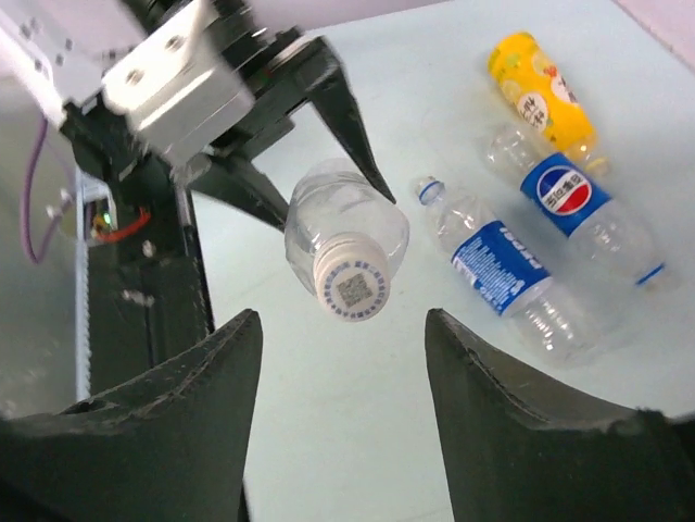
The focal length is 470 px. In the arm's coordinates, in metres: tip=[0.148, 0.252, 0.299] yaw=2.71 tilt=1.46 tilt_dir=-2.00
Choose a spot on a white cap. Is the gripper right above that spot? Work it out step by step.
White cap: at (351, 271)
Spot straight below the gripper: (366, 469)
Gap right in the image ≈ 0.003 m
Gap up in the image ≈ 0.028 m
Image right, in the arm's axes = (cos(yaw), sin(yaw)) = (cos(2.71), sin(2.71)) = (-0.908, 0.418)
Image up, in the arm's axes = (-sin(yaw), cos(yaw)) = (-0.418, -0.908)
Move = gap right × image right + gap up × image up = 0.003 × (-0.908, 0.418) + 0.028 × (-0.418, -0.908) = (-0.014, -0.024) m
Goal = tip + move = (0.148, 0.252) + (-0.014, -0.024) = (0.134, 0.228) m
Length of the move = √((-0.014)² + (-0.024)²) = 0.028 m
Lined up (within 0.02 m)? 0.028 ≥ 0.02, so no
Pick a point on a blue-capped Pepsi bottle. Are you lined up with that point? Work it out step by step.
Blue-capped Pepsi bottle: at (609, 236)
Spot straight below the gripper: (366, 469)
Gap right in the image ≈ 0.252 m
Gap up in the image ≈ 0.208 m
Image right, in the arm's axes = (cos(yaw), sin(yaw)) = (cos(2.71), sin(2.71)) = (-0.908, 0.418)
Image up, in the arm's axes = (-sin(yaw), cos(yaw)) = (-0.418, -0.908)
Move = gap right × image right + gap up × image up = 0.252 × (-0.908, 0.418) + 0.208 × (-0.418, -0.908) = (-0.316, -0.084) m
Goal = tip + move = (0.148, 0.252) + (-0.316, -0.084) = (-0.168, 0.168) m
Length of the move = √((-0.316)² + (-0.084)²) = 0.327 m
Lined up (within 0.02 m)? 0.327 ≥ 0.02, so no
